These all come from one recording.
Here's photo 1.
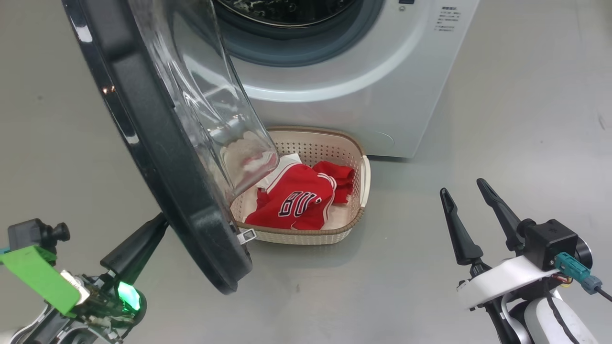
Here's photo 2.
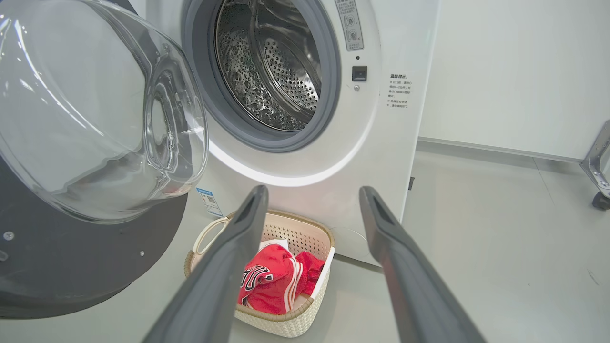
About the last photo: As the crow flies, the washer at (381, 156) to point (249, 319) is 35.4 cm.
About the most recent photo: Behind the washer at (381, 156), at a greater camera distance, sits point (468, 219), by 28.7 cm.
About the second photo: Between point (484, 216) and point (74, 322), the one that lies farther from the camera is point (484, 216).
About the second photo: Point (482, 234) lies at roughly 60.6 cm from the camera.
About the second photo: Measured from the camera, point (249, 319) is 40.2 cm away.
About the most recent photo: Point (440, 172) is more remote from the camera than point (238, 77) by 18.5 cm.
